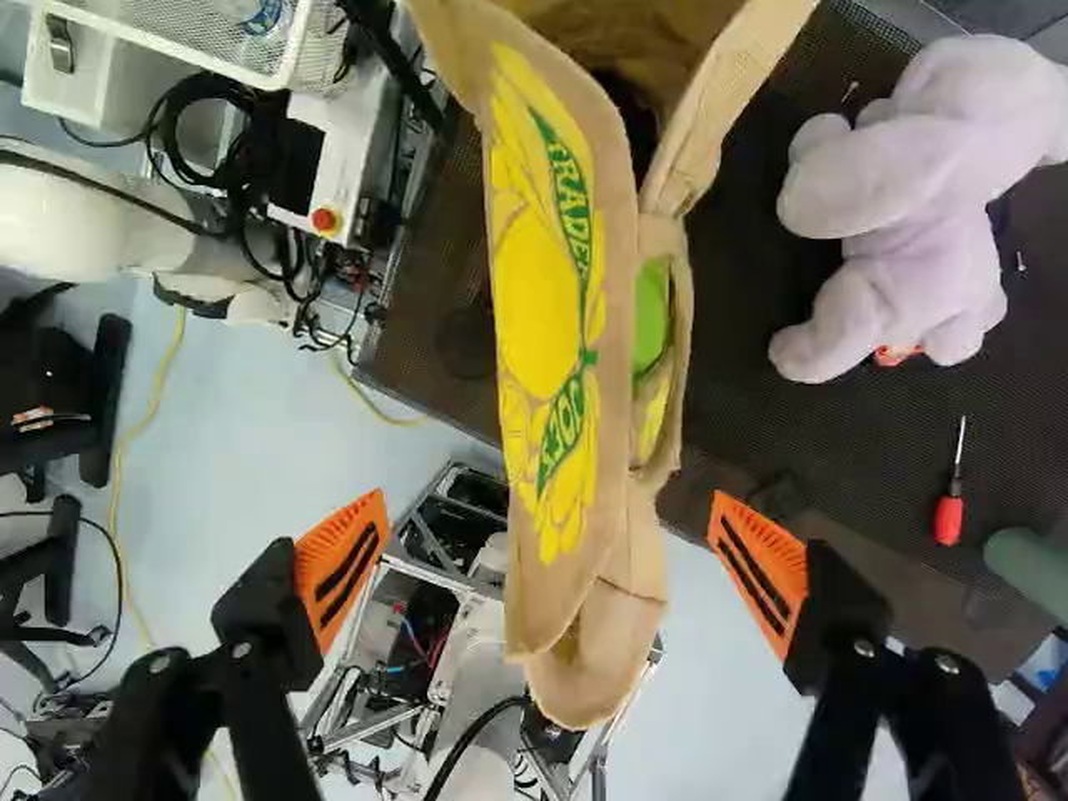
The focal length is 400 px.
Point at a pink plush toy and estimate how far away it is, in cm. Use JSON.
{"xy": [898, 187], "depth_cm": 31.1}
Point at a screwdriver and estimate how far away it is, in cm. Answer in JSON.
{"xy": [952, 504], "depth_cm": 51.1}
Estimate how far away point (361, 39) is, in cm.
51.0
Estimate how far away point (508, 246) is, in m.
0.408
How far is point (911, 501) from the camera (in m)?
0.533
